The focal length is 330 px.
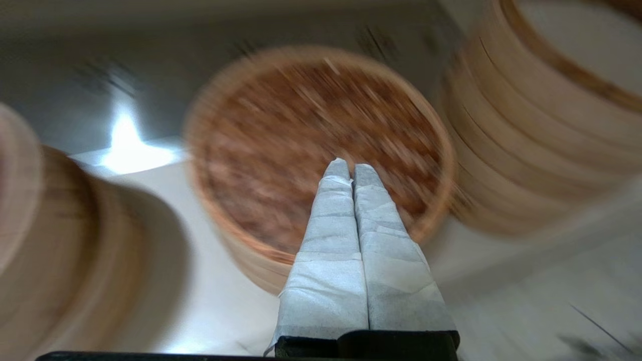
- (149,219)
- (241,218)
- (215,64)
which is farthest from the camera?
(215,64)

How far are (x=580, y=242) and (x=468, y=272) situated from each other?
0.204 meters

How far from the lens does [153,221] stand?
0.450 metres

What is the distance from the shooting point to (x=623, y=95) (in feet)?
0.864

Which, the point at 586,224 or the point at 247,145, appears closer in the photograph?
the point at 247,145

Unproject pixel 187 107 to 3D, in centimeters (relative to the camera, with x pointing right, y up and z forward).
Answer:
(-24.3, 14.4, 58.9)

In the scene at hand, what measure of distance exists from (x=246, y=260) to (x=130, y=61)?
527mm

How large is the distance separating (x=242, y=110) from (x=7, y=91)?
1.747ft

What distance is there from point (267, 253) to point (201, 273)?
181 millimetres

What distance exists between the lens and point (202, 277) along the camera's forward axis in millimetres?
419

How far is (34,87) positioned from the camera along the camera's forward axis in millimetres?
585

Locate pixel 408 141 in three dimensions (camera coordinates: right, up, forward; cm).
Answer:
(9.4, 4.8, 35.1)

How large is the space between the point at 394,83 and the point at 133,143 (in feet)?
1.426

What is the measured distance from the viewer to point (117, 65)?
62.9 centimetres

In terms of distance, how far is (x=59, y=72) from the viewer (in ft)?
2.003

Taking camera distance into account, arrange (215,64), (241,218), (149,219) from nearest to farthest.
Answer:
1. (241,218)
2. (149,219)
3. (215,64)

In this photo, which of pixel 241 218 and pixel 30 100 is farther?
pixel 30 100

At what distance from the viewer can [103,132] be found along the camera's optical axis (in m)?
0.548

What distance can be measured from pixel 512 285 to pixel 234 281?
403 millimetres

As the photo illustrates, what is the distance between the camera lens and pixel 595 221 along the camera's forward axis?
1.689 feet

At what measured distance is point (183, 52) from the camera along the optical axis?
0.654 meters

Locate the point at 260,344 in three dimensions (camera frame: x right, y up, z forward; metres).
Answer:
(-0.074, -0.190, 0.389)

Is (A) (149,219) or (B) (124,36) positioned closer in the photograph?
(A) (149,219)
